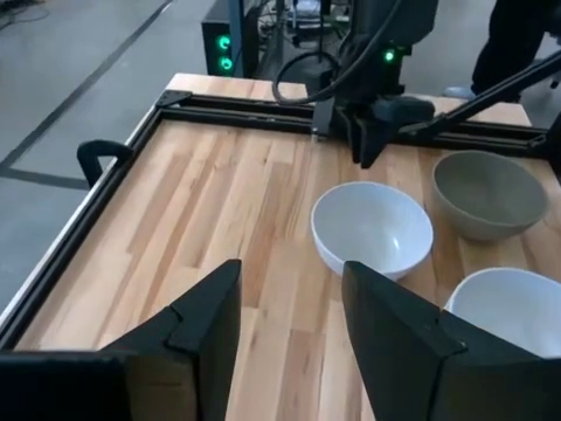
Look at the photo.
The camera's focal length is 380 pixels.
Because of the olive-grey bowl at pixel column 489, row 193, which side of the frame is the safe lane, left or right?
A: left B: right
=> A: left
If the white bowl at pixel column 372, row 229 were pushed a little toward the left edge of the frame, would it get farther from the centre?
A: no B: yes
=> A: no
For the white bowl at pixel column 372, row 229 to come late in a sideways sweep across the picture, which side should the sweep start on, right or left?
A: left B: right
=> A: left
